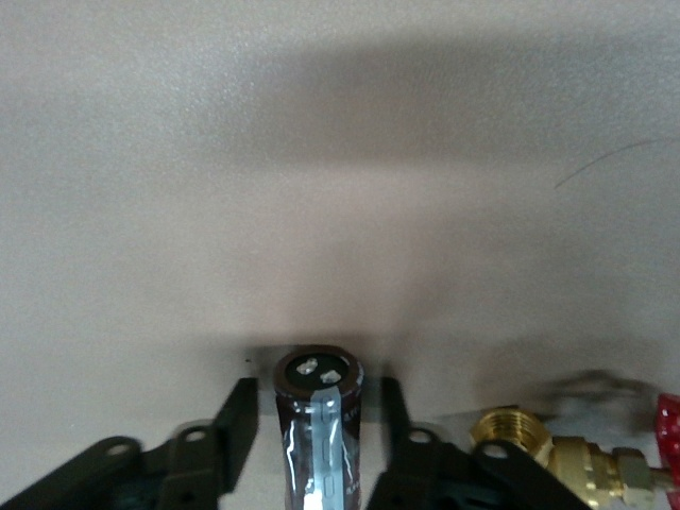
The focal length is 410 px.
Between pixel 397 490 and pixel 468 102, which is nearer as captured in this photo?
pixel 397 490

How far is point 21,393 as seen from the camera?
0.559 feet

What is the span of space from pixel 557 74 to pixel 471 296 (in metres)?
0.071

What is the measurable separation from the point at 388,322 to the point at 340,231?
0.122 ft

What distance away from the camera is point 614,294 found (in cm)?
13.5

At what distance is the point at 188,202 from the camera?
5.33 inches

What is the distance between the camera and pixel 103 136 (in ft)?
0.426

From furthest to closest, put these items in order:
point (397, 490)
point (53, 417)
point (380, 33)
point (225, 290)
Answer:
point (53, 417)
point (225, 290)
point (380, 33)
point (397, 490)

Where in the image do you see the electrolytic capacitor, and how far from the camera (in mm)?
(317, 426), 128 mm

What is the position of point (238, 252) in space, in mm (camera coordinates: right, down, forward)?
(-36, -2, 140)

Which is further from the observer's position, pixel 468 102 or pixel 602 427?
pixel 602 427

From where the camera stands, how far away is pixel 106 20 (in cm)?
11.8

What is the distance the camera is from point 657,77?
0.368 feet

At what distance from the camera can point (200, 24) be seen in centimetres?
11.7

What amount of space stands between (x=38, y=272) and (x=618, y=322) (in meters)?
0.206

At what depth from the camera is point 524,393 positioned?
151 mm

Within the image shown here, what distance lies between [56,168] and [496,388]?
6.72 inches

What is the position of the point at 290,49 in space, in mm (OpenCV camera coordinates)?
(-15, -60, 117)
